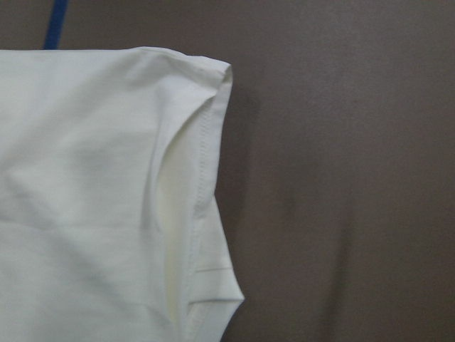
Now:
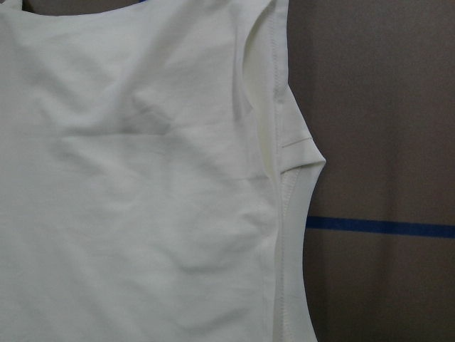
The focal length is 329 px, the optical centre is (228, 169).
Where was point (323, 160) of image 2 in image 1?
[242, 298]
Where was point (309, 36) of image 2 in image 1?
[247, 143]
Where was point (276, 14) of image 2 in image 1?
[213, 111]
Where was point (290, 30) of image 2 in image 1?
[227, 130]
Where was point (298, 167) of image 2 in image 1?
[211, 301]
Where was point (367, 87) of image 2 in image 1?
[301, 216]
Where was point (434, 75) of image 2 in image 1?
[372, 218]
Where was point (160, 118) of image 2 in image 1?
[42, 207]
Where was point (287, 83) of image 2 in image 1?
[213, 196]
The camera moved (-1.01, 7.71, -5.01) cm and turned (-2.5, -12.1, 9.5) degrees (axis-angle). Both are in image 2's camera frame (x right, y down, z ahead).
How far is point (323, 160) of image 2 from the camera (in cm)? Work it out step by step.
Match in image 1: (242, 298)
Lens distortion: small
With the camera's turn undone = (242, 298) rotated by (2.5, 12.1, -9.5) degrees = (333, 276)
Parallax in y = 276 - 160 = 116 px
Pixels from centre = 276 - 169 = 107 px
Depth = (focal length · move down - pixels from centre · move ahead) / parallax = (329 · 7.71 - 107 · (-5.01)) / 116 = (2536.59 - (-536.07)) / 116 = 3072.66 / 116 = 26.5 cm
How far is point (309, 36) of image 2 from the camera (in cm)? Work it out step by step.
Match in image 1: (247, 143)
Lens distortion: small
With the camera's turn undone = (247, 143) rotated by (2.5, 12.1, -9.5) degrees = (313, 119)
Parallax in y = 119 - 36 = 83 px
Pixels from centre = 119 - 169 = -50 px
Depth = (focal length · move down - pixels from centre · move ahead) / parallax = (329 · 7.71 - (-50) · (-5.01)) / 83 = (2536.59 - 250.5) / 83 = 2286.09 / 83 = 27.5 cm
